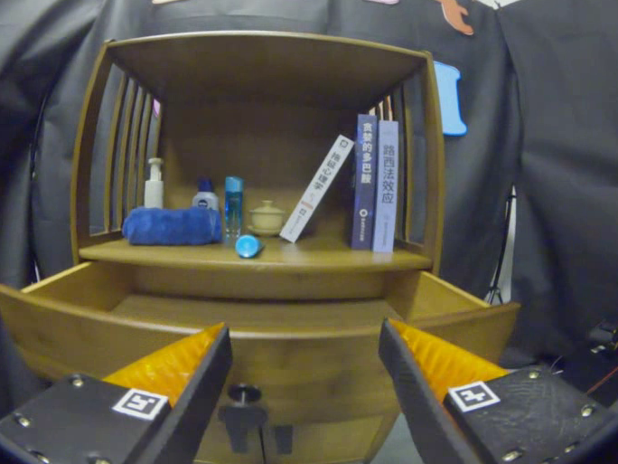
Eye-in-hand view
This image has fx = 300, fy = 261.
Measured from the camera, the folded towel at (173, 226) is forty-six centimetres away.
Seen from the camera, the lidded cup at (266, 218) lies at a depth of sixty-three centimetres.
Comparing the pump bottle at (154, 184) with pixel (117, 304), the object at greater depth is the pump bottle at (154, 184).
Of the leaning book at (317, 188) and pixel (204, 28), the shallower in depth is the leaning book at (317, 188).
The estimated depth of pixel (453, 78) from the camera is eighty-seven centimetres.
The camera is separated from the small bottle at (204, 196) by sixty-four centimetres.
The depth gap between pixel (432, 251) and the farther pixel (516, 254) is sixty-four centimetres.
